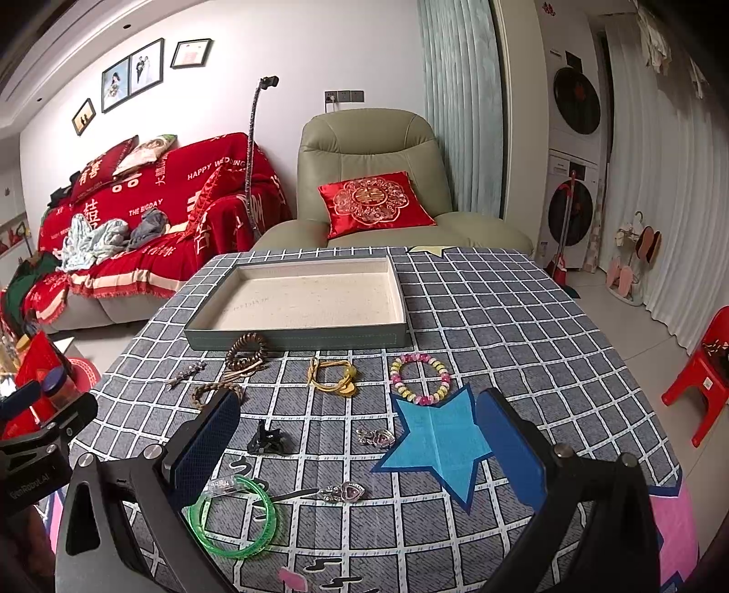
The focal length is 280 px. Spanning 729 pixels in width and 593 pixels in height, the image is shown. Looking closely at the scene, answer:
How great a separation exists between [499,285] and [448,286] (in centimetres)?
10.0

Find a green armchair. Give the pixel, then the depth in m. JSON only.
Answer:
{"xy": [371, 135], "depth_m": 1.225}

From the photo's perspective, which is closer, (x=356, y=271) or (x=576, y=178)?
(x=356, y=271)

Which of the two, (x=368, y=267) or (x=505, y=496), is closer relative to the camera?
(x=505, y=496)

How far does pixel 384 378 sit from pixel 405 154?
4.331 ft

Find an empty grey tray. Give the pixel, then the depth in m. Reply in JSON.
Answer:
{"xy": [301, 339], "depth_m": 0.325}

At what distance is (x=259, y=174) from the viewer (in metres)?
1.44

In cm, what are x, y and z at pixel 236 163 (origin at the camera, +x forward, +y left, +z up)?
(138.2, 71.0, 87.1)

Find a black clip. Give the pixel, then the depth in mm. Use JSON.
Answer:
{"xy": [269, 439], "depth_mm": 222}

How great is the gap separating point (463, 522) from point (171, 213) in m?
1.91

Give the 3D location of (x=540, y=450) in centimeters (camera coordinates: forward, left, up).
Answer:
(6.2, -5.4, -4.1)

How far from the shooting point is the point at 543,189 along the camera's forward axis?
1.11 meters

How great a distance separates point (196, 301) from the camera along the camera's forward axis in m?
0.45

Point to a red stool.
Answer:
(702, 379)

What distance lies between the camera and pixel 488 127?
37.73 inches

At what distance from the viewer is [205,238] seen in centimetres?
95.1

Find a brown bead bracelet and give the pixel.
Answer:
[247, 350]

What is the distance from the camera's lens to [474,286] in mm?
453

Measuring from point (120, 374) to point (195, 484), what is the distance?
37.7 centimetres

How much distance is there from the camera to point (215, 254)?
99.7cm

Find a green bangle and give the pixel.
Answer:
[235,517]

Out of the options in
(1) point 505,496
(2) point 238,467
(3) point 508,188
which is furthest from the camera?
(3) point 508,188

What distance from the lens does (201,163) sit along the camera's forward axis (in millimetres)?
1349
